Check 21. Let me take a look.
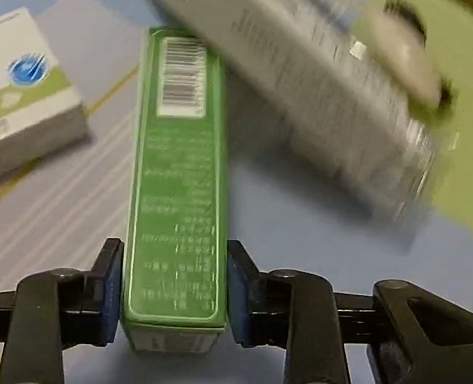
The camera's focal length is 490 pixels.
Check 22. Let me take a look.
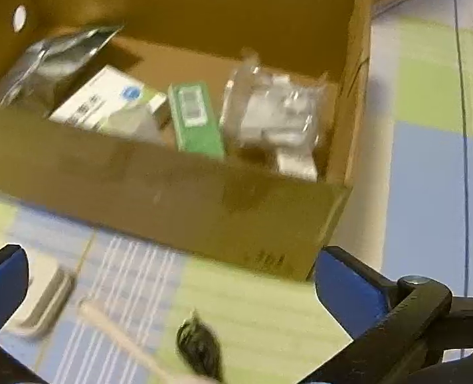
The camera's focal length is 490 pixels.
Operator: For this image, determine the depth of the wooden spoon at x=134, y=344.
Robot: Approximately 12.9 inches
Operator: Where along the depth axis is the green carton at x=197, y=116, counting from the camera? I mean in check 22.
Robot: Approximately 14.4 inches
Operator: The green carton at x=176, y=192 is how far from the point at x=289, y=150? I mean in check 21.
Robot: Approximately 3.9 inches
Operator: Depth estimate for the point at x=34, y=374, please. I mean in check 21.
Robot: Approximately 2.4 inches
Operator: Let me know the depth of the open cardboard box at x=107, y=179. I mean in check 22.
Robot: Approximately 11.9 inches
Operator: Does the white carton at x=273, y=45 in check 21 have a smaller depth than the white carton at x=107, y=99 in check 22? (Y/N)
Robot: Y
